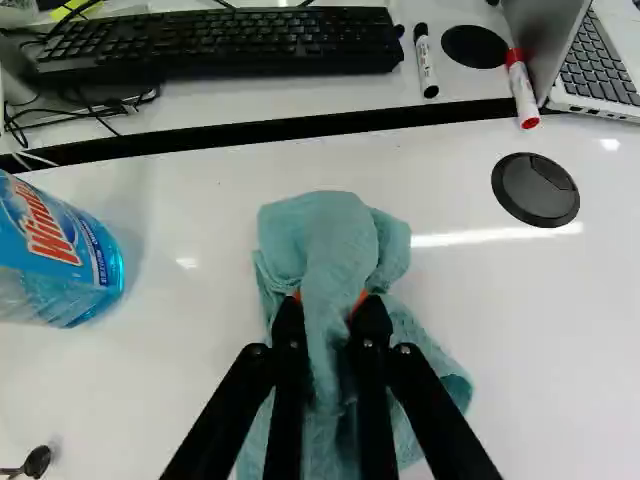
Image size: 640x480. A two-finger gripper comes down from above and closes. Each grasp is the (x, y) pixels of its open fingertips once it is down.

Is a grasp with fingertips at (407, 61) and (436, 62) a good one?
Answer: Yes

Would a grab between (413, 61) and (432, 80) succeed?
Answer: No

